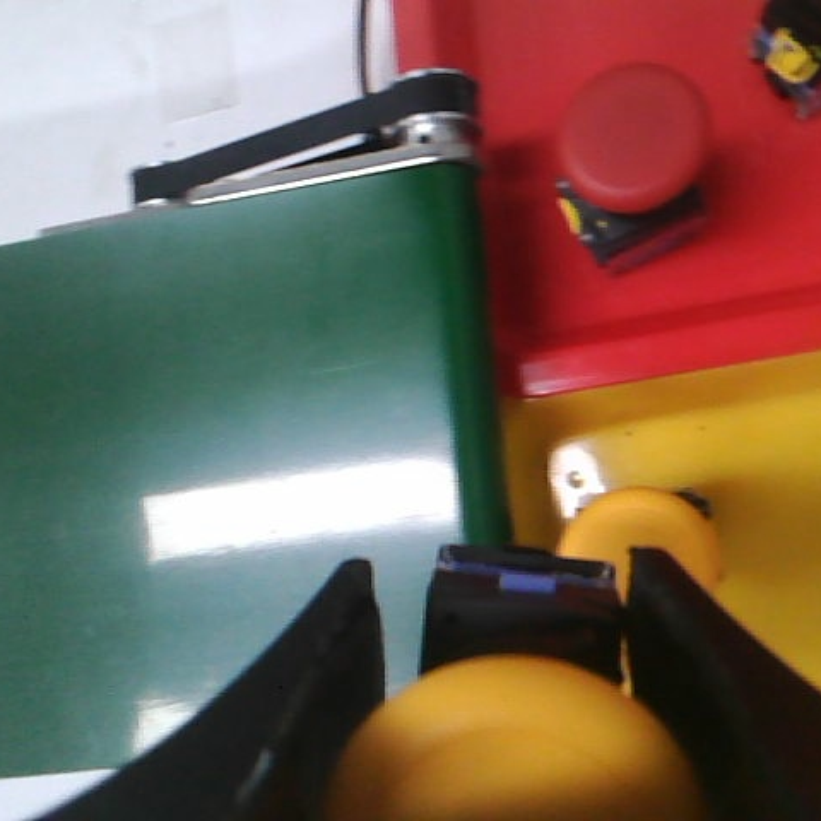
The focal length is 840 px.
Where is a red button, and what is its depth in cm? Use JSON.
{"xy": [635, 127], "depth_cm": 21.3}
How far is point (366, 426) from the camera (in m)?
0.228
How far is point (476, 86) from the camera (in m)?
0.240
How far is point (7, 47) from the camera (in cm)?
34.3
